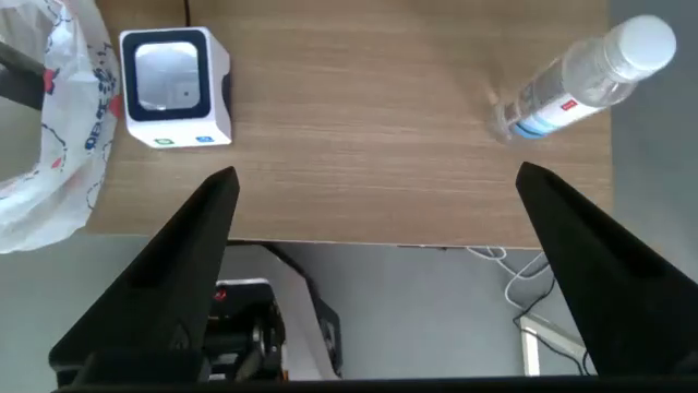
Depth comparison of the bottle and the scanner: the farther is the scanner.
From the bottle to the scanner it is 36 cm.
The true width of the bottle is 5 cm.
